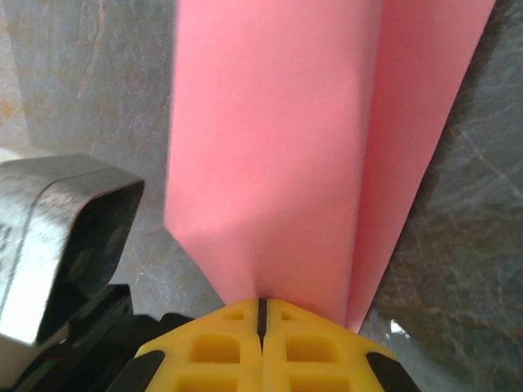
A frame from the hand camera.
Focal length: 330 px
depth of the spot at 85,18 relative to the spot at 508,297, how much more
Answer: 17.4 centimeters
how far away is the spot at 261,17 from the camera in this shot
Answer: 9.8 centimeters
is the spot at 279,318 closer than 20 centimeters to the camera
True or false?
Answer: true
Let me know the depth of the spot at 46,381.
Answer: 9.8 centimeters
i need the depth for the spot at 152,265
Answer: 22.0 centimeters
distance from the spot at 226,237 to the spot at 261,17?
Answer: 6.9 centimeters
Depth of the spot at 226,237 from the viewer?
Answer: 10.2 centimeters
